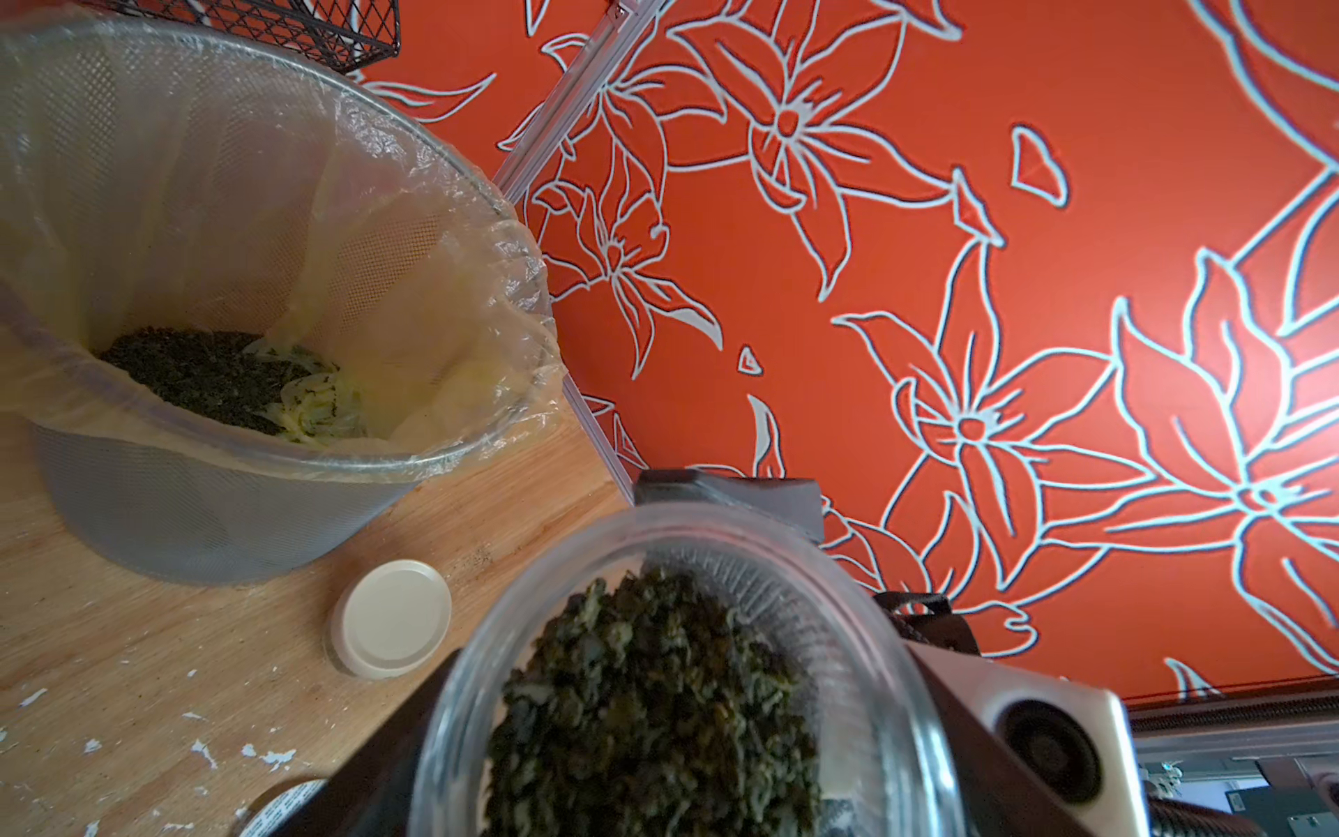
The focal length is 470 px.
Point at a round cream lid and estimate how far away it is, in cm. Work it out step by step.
Pixel: (392, 614)
Edge pixels: (362, 577), (422, 662)
Apparent size = √((422 - 362)² + (662 - 577)²) = 104 px
True size ≈ 7.9 cm
Distance from the camera = focal length · true size / apparent size = 470 · 7.9 / 104 = 35.7 cm
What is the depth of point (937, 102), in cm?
49.4
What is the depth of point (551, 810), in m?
0.060
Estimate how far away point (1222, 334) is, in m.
0.438
